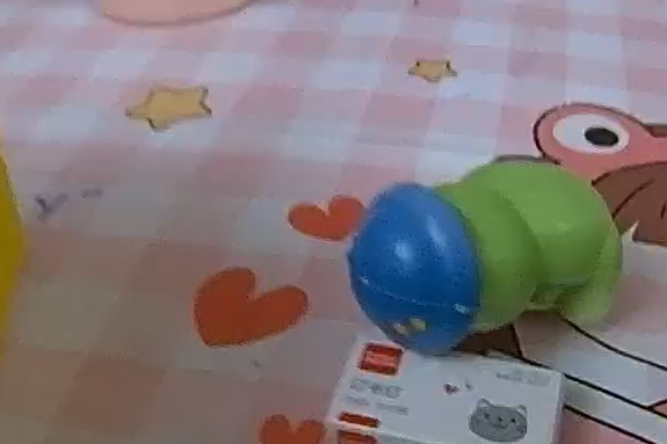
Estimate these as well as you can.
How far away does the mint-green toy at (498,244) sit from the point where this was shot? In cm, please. Estimated at 20.1 centimetres.
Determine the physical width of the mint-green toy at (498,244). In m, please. Roughly 0.038 metres.
